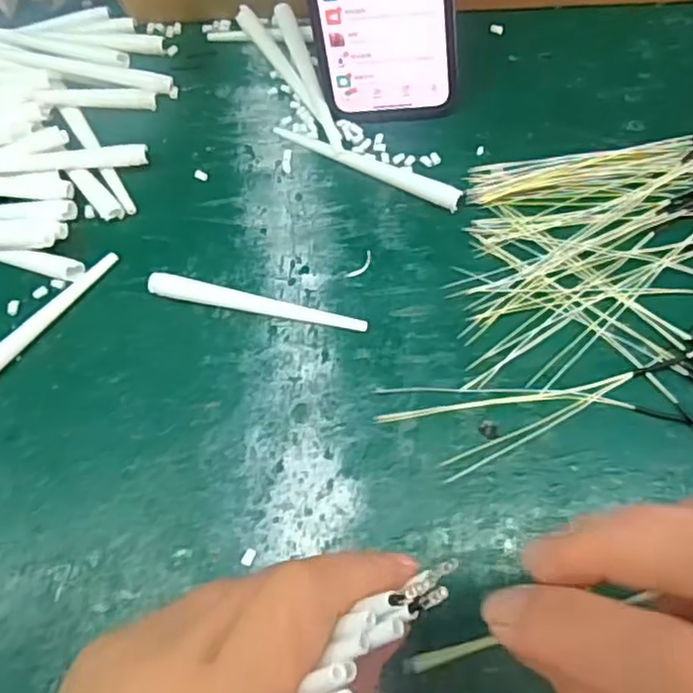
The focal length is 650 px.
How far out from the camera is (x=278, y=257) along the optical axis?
1.151 feet

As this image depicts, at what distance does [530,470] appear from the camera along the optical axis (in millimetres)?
292

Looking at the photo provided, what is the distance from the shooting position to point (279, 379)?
0.327 metres

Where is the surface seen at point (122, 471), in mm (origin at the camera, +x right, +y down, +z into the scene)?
(-102, 56, 323)

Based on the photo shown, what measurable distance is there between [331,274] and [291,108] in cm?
11.2

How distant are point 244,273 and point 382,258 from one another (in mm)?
73

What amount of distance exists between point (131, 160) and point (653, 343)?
29.6 cm

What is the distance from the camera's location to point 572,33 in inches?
14.64

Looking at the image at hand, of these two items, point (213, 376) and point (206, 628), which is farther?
point (213, 376)

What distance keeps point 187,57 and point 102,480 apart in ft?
0.847

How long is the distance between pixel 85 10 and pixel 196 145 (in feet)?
0.446

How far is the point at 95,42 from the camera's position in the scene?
1.337ft

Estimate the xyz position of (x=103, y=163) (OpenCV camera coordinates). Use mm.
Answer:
(-138, -106, 380)

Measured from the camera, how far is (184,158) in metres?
0.382

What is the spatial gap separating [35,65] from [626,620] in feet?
1.355

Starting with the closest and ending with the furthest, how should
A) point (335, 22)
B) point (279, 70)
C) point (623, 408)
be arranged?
point (623, 408) < point (335, 22) < point (279, 70)

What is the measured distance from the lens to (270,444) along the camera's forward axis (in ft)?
1.039

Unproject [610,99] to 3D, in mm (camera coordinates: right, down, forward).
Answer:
(151, -141, 349)

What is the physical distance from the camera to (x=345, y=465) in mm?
309

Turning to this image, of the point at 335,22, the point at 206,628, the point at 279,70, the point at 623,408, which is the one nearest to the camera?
the point at 206,628

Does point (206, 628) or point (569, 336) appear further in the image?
point (569, 336)

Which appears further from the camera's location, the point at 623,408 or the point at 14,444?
the point at 14,444

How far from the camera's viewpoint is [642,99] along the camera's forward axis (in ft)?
1.130
